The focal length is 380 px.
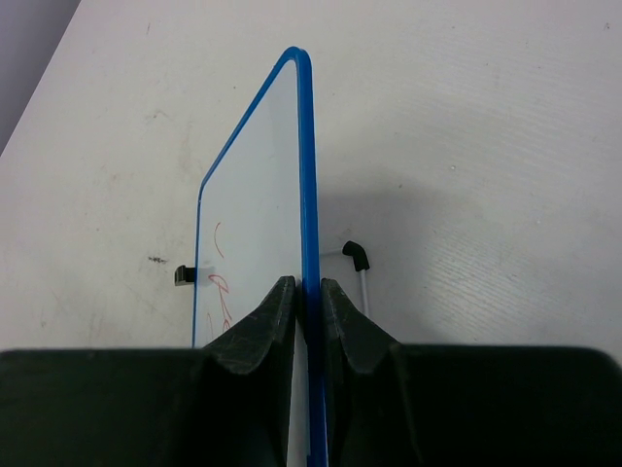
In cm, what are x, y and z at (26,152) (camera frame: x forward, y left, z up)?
(54.4, 40.6, 11.5)

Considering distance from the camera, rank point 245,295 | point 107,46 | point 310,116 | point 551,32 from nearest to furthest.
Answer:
point 310,116 → point 245,295 → point 551,32 → point 107,46

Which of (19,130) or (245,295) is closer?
(245,295)

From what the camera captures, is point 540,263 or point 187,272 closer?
point 540,263

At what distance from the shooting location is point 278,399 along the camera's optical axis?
0.08m

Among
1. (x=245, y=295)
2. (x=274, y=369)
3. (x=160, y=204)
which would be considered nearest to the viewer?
(x=274, y=369)

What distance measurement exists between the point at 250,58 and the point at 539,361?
40.3 cm

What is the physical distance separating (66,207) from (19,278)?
11.3 cm

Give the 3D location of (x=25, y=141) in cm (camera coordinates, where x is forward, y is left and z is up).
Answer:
(55.3, 41.4, 13.2)

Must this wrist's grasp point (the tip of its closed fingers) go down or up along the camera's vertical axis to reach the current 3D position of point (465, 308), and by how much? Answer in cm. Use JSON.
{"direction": "down", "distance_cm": 3.1}

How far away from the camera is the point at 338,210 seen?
0.989ft

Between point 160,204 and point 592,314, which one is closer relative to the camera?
point 592,314

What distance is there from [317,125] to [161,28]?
0.28 m

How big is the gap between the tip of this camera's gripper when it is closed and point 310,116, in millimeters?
68

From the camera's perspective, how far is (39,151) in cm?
52.9

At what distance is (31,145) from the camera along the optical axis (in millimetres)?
542

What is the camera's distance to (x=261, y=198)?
19.4 cm

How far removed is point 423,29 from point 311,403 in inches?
11.60

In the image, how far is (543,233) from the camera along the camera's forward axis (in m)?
0.23

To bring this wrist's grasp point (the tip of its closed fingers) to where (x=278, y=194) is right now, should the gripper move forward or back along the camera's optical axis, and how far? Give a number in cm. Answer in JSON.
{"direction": "forward", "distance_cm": 2.5}

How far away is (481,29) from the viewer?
281 mm

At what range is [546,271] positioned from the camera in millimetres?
230

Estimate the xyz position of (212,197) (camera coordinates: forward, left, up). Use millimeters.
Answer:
(290, 73, 27)

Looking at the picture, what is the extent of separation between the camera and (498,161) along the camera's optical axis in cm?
25.6

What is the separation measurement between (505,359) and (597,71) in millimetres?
289

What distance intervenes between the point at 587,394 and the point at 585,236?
240mm

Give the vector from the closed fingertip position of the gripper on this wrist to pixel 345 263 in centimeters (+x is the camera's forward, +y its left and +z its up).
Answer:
(14.0, -3.0, -0.5)
